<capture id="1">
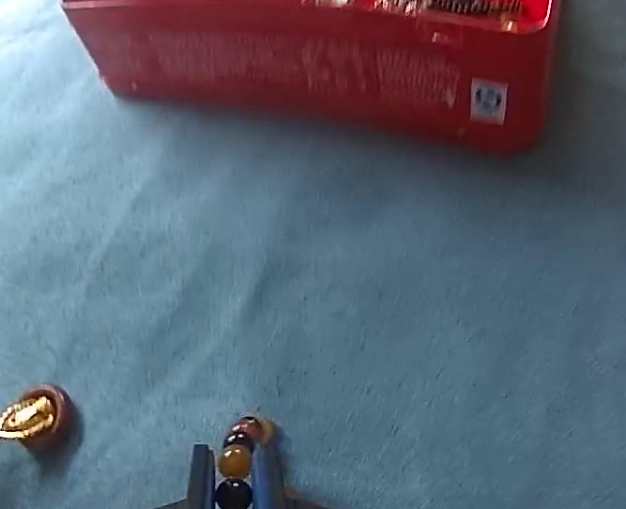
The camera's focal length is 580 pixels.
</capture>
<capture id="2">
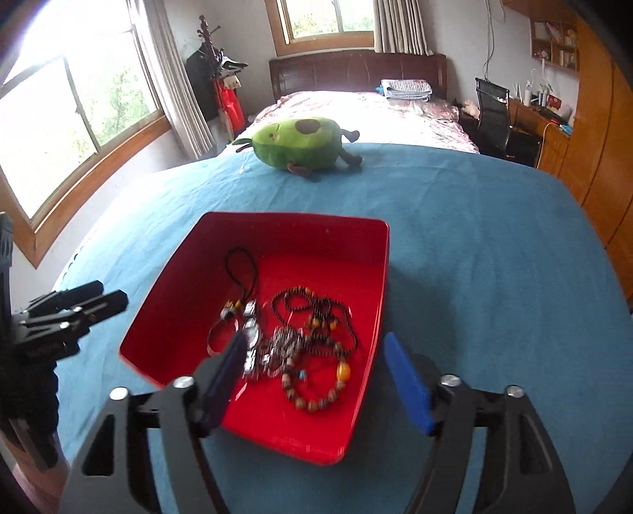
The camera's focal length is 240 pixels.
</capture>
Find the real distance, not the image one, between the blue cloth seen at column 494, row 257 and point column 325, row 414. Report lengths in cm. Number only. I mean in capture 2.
28.8
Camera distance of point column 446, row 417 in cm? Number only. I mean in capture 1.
19.3
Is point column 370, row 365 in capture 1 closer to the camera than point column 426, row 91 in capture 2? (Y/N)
Y
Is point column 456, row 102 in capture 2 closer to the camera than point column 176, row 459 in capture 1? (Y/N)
N
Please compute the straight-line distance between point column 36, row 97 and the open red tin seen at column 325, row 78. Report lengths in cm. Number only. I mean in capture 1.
21.0
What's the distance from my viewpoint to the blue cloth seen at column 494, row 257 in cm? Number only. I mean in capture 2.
26.8
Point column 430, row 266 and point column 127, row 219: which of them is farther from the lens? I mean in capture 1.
point column 127, row 219
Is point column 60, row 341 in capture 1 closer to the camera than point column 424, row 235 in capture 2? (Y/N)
Y
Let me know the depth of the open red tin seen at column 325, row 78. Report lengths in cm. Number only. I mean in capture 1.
25.4
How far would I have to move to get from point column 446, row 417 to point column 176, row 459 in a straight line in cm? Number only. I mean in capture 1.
10.0
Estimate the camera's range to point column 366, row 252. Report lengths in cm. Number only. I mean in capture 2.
28.4
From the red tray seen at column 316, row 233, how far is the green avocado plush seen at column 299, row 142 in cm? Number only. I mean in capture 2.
22.7
